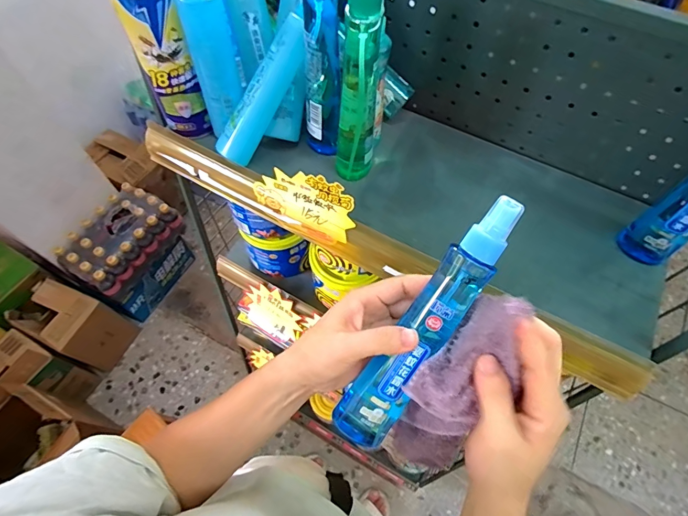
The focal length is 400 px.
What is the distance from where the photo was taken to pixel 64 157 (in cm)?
131.9

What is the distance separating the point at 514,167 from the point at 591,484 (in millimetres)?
1369

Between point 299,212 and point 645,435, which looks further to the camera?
point 645,435

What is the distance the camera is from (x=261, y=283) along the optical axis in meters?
0.746

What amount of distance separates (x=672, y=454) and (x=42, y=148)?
7.574ft

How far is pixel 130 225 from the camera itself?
4.372 ft

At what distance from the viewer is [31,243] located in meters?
1.396

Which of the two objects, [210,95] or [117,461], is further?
[210,95]

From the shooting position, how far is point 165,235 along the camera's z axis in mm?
1416

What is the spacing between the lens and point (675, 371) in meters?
1.508

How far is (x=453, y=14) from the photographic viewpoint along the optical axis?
1.396 ft

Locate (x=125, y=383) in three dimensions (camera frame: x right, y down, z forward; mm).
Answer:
(-787, 454, 1466)

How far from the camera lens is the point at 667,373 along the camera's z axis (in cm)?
151.0

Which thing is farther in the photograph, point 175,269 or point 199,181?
point 175,269

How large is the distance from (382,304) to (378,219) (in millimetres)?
139

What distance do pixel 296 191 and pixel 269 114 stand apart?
0.100 metres

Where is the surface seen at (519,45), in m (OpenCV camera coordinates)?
(0.181, -0.219, 0.414)

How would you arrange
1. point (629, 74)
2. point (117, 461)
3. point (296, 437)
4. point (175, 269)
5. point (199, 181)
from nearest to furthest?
1. point (117, 461)
2. point (629, 74)
3. point (199, 181)
4. point (296, 437)
5. point (175, 269)

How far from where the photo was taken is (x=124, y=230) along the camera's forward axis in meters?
1.327

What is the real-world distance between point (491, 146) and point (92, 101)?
4.672 feet

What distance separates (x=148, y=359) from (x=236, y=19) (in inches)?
54.05

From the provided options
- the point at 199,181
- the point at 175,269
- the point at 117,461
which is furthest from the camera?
the point at 175,269

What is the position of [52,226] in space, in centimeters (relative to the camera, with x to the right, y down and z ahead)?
(-100.5, -10.9, 140.6)
